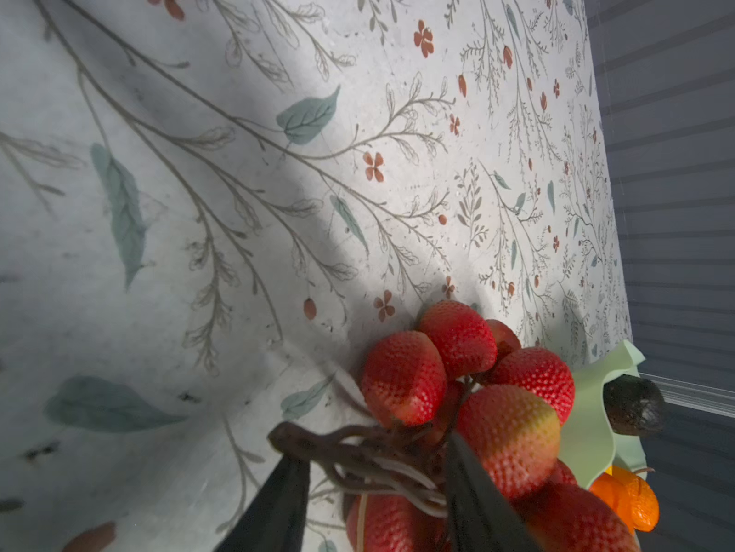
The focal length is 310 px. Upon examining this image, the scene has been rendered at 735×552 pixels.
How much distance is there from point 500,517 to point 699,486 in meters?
0.892

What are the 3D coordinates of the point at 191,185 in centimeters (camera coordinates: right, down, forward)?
(-5.4, -2.6, 9.7)

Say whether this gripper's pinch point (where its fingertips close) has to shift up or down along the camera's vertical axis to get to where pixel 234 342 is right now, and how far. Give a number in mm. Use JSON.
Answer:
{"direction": "up", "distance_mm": 30}

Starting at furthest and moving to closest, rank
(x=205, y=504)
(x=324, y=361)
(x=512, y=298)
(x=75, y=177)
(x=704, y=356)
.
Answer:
(x=704, y=356) → (x=512, y=298) → (x=324, y=361) → (x=205, y=504) → (x=75, y=177)

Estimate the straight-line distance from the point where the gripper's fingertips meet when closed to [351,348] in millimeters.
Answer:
51

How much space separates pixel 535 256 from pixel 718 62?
1.148 feet

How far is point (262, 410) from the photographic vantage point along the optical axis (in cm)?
11.3

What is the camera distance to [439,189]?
0.180m

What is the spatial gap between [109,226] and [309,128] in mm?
73

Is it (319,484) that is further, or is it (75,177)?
(319,484)

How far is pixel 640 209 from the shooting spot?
50.7 cm

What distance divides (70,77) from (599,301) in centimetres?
54.8

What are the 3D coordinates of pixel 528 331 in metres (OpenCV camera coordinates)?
(0.143, 0.046, 0.271)

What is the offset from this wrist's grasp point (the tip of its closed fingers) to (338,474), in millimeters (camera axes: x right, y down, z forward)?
(-11, 6, 2)

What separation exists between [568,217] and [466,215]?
21.2 centimetres

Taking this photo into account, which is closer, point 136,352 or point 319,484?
point 136,352

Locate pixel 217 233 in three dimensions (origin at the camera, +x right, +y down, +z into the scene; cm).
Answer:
(-4.8, -1.3, 10.2)

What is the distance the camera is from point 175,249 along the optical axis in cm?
9.4

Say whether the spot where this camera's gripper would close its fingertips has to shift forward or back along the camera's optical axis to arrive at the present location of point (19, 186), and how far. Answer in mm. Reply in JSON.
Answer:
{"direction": "back", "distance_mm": 20}

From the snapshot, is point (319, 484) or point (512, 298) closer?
point (319, 484)

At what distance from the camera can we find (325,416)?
0.131m

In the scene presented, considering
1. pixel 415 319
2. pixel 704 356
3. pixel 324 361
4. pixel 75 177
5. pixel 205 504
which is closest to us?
pixel 75 177

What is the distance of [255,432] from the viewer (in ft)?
0.366

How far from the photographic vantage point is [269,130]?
11.2 cm

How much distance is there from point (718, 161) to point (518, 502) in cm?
57.5

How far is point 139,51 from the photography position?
0.287ft

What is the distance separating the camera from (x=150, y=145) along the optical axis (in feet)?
0.294
